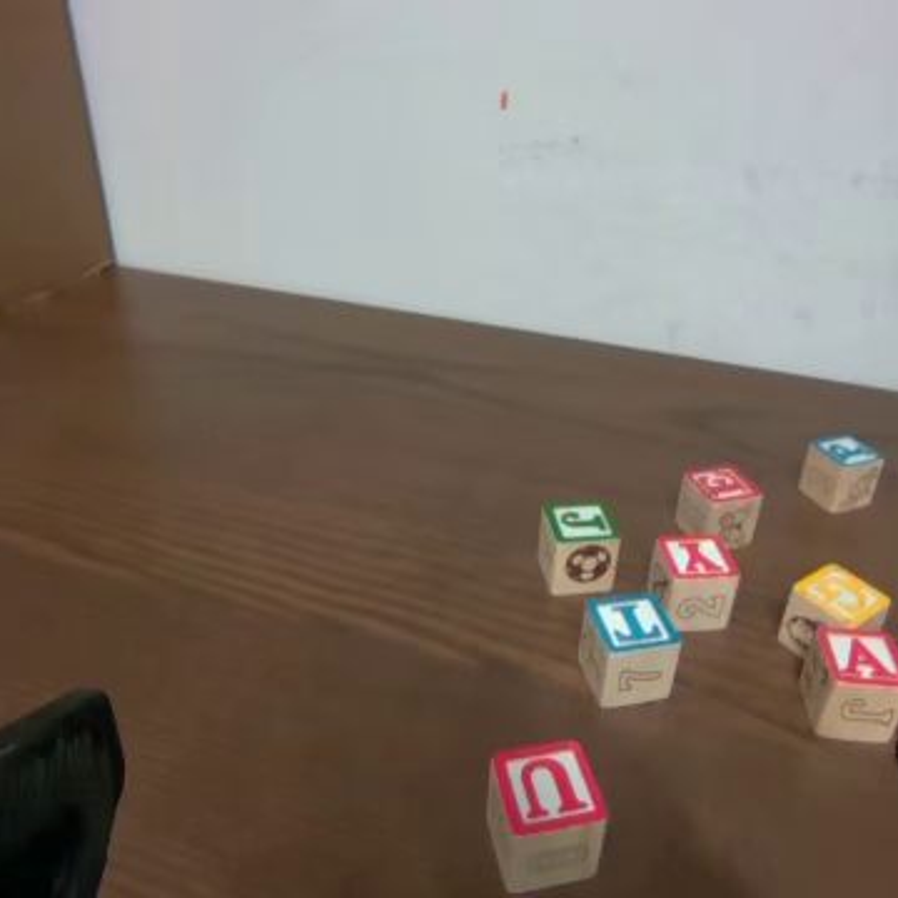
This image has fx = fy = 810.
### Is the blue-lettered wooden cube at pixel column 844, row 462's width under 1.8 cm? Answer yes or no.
No

